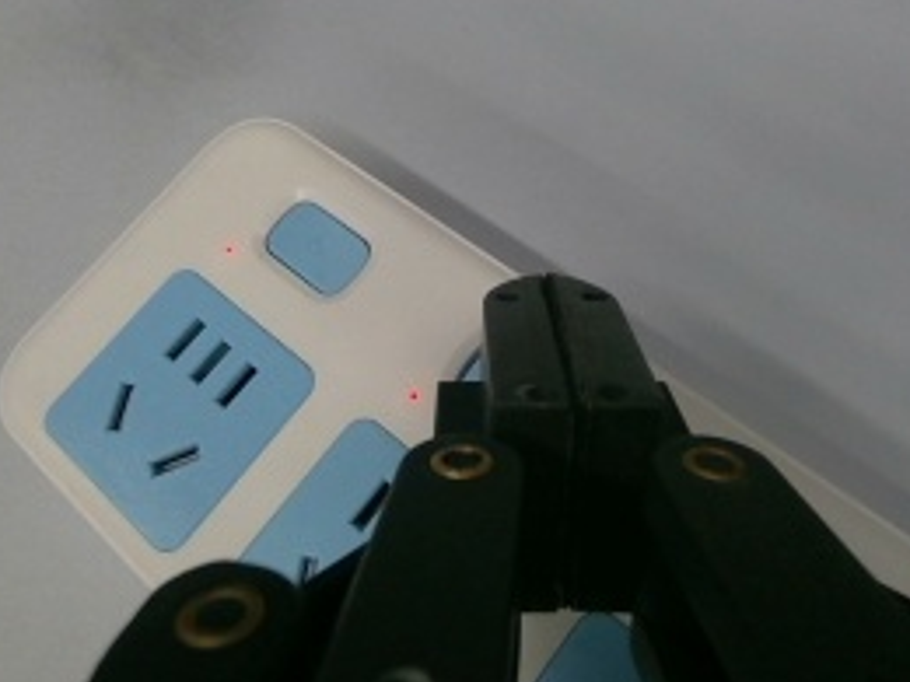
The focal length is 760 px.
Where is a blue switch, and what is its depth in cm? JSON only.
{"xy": [316, 246], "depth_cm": 12.4}
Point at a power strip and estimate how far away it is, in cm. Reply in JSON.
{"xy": [169, 389], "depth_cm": 11.9}
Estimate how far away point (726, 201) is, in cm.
14.5
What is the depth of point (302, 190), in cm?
12.9
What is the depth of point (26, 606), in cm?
14.0
